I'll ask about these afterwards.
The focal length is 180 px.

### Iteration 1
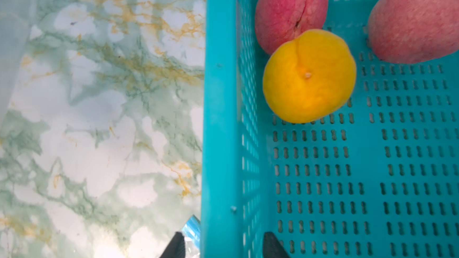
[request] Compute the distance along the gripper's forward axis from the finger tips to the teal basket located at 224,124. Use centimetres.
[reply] 1.1 centimeters

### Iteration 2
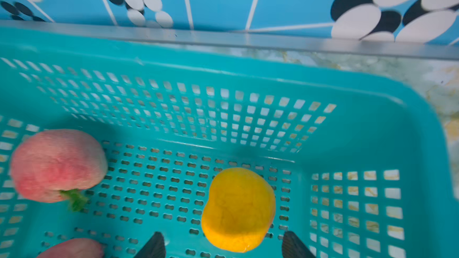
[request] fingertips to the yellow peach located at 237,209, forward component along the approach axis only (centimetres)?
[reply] 3.6 centimeters
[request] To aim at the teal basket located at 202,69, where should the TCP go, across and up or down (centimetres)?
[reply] left by 1.1 centimeters, up by 7.6 centimeters
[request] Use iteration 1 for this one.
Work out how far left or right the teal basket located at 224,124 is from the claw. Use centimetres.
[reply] right by 0.2 centimeters
